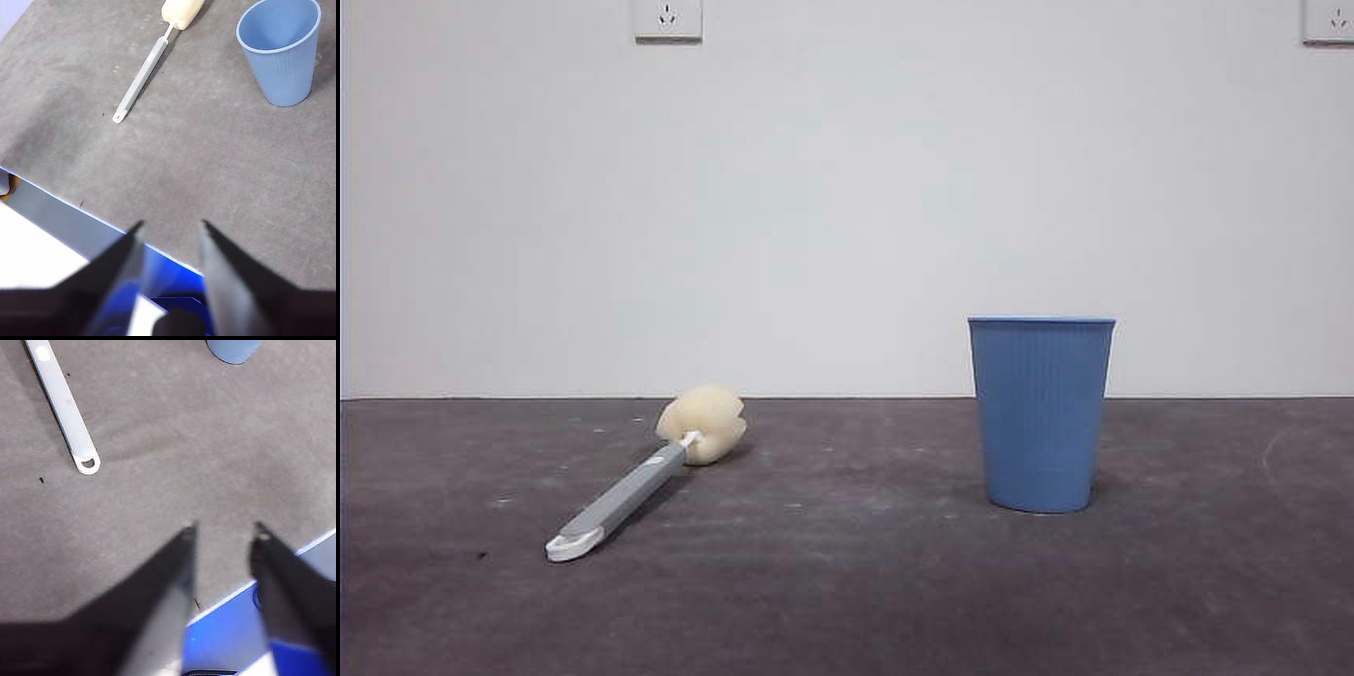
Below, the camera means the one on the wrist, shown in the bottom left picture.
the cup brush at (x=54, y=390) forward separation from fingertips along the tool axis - 27 cm
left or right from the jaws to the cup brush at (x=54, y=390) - Left
